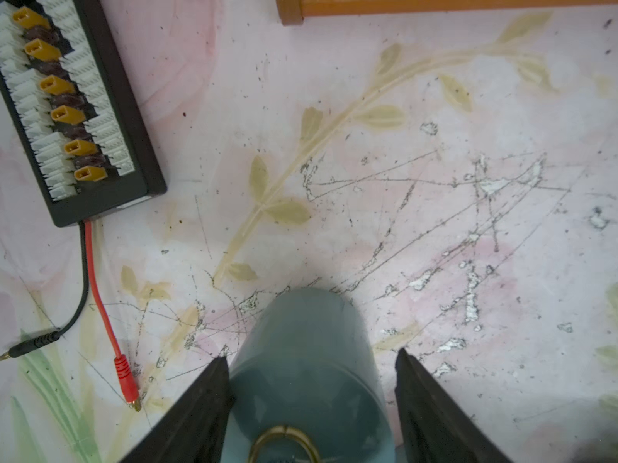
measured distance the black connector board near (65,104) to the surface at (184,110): 0.07 meters
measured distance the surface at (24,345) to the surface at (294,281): 0.20 meters
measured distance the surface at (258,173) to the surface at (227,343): 0.11 meters
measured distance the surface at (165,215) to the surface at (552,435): 0.29 meters
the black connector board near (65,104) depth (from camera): 0.15 meters
